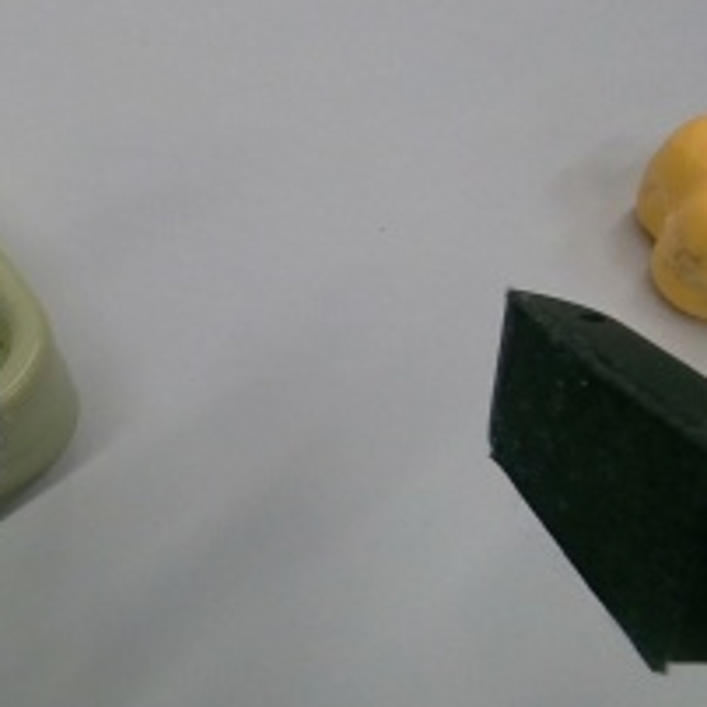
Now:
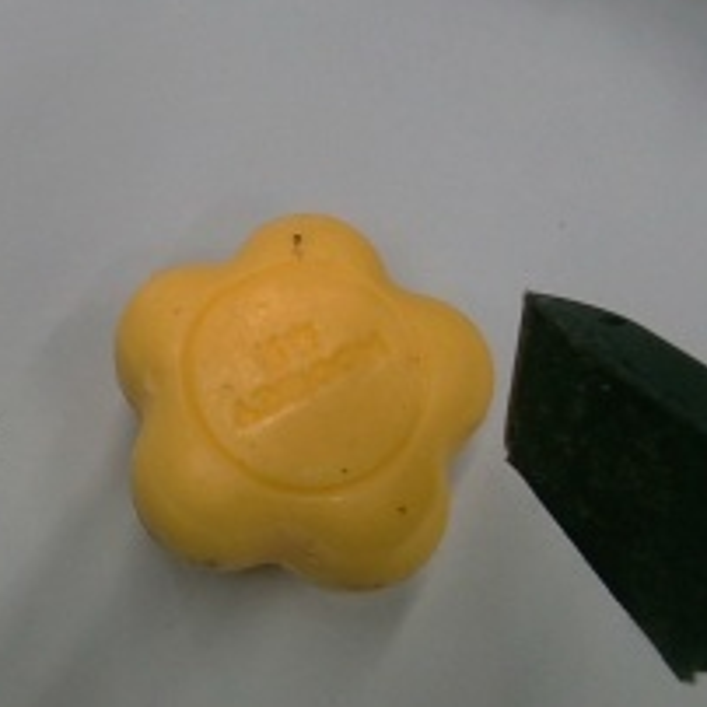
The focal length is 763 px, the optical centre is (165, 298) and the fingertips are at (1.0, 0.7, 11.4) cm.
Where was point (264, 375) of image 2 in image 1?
out of view
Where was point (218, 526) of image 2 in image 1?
out of view
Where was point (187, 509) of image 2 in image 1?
out of view
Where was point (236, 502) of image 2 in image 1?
out of view
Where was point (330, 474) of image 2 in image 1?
out of view
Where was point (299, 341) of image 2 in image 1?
out of view
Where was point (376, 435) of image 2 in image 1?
out of view
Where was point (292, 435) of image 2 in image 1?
out of view
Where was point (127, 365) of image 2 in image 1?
[683, 159]
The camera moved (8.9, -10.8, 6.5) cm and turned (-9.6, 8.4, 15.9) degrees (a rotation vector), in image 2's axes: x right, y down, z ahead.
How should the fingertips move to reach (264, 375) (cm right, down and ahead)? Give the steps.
In image 1: out of view, so can't triangulate
Depth ≈ 11.9 cm
Right of the camera = (x - centre x) * depth / focal length = (264 - 165) * 11.9 / 763 = 1.5 cm
Down from the camera = (y - centre y) * depth / focal length = (375 - 298) * 11.9 / 763 = 1.2 cm
From the fingertips = (right, down, depth) - fingertips = (1.5, 1.2, 11.9) - (1.0, 0.7, 11.4) = (0.5, 0.5, 0.5) cm
Would closing now pinch that exact spot? yes
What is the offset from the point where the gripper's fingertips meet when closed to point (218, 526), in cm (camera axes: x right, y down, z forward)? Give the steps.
In image 1: out of view, so can't triangulate
Depth ≈ 11.4 cm
Right of the camera = (x - centre x) * depth / focal length = (218 - 165) * 11.4 / 763 = 0.8 cm
Down from the camera = (y - centre y) * depth / focal length = (526 - 298) * 11.4 / 763 = 3.4 cm
From the fingertips = (right, down, depth) - fingertips = (0.8, 3.4, 11.4) - (1.0, 0.7, 11.4) = (-0.2, 2.7, 0.0) cm
Would closing now pinch that exact spot? no
